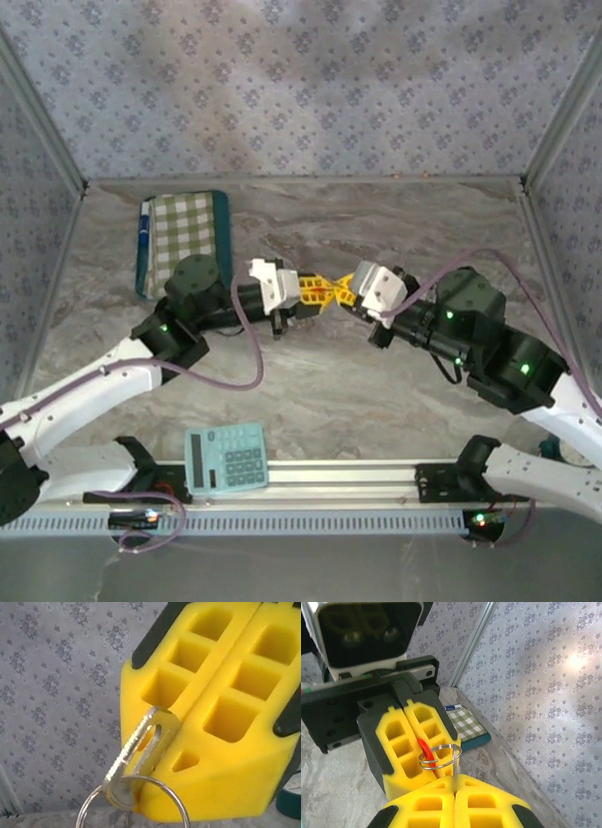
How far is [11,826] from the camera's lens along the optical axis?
28.92 inches

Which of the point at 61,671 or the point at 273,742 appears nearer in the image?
the point at 273,742

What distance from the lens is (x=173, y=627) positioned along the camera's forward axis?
0.093 m

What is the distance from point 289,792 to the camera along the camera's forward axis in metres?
0.552

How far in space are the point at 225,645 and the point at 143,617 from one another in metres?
0.573

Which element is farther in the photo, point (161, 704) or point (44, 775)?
point (44, 775)

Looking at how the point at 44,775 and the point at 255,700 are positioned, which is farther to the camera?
the point at 44,775

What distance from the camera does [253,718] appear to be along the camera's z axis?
0.255 feet

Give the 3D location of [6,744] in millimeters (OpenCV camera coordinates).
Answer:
(-368, 75, 785)

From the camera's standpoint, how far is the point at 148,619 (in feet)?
2.073

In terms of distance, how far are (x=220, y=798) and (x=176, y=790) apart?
0.53 inches

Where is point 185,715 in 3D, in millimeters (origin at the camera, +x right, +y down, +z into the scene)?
(9, 0, 80)

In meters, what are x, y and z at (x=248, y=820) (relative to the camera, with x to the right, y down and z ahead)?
(0.184, 0.197, 0.582)

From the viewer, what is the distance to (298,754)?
82mm

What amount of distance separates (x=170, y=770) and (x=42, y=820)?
2.440 feet

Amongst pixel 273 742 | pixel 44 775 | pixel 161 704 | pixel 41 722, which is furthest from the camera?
pixel 44 775

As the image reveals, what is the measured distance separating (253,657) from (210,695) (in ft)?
0.048

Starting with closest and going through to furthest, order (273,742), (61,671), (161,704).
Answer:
(273,742), (161,704), (61,671)

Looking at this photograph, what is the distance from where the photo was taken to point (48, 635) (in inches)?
26.35

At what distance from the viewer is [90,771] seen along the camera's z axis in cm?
78.0

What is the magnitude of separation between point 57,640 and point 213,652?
2.089 ft

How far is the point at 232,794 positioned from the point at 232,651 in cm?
3.7

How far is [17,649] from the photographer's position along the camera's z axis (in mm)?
691
